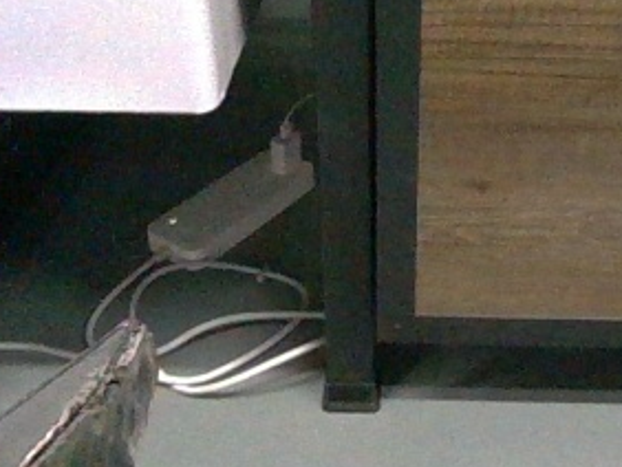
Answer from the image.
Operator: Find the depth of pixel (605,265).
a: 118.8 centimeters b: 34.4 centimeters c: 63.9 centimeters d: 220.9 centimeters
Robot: c
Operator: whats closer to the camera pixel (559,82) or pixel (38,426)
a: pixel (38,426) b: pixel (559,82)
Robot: a
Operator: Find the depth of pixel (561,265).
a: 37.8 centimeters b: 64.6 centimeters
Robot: b
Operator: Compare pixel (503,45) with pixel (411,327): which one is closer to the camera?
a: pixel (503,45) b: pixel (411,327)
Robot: a
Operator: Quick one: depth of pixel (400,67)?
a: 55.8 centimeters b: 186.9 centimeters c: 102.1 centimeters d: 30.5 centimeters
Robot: a
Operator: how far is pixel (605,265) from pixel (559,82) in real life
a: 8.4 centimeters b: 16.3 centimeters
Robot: b
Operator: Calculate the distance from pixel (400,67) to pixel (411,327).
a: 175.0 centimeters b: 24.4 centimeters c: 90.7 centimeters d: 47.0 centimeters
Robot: b
